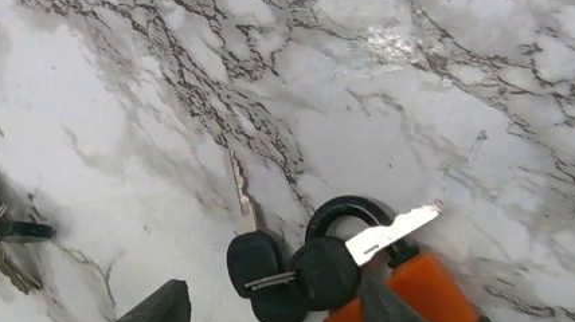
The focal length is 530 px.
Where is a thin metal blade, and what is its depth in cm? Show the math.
Pixel: (375, 239)
Endpoints: (352, 254), (436, 201)
Size in the image = sqrt((436 - 352)^2 + (254 - 201)^2) = 99 px
True size: about 3.2 cm
Distance from the camera = focal length * true size / size in the image = 530 * 3.2 / 99 = 17.1 cm
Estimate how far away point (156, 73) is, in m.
0.200
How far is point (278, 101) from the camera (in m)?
0.182
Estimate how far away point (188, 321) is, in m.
0.146
